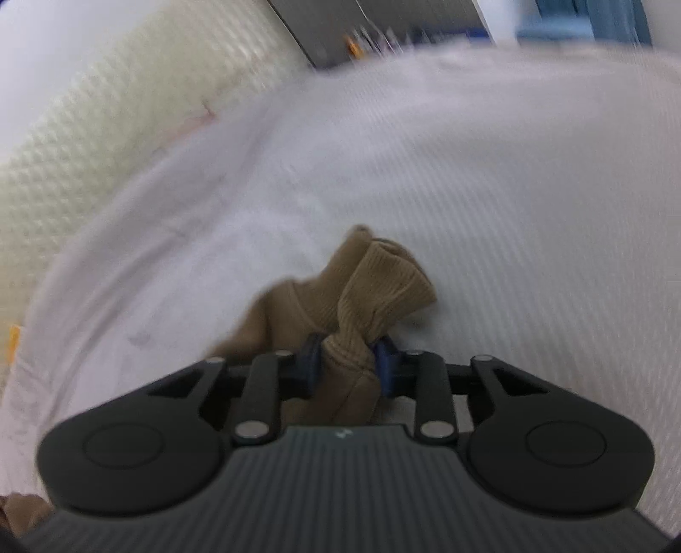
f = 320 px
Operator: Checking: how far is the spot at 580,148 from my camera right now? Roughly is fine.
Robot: About 16 centimeters.
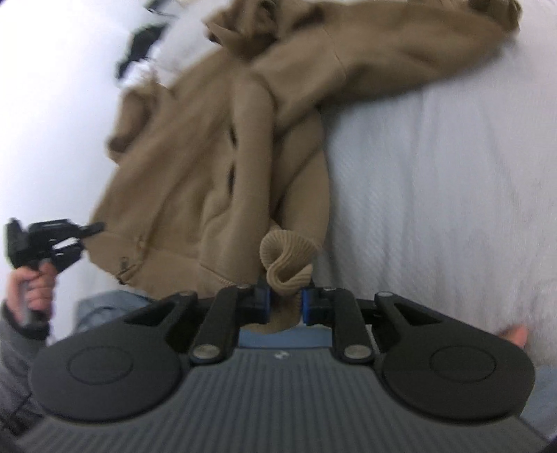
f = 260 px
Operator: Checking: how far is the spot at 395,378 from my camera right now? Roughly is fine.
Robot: About 5 centimeters.
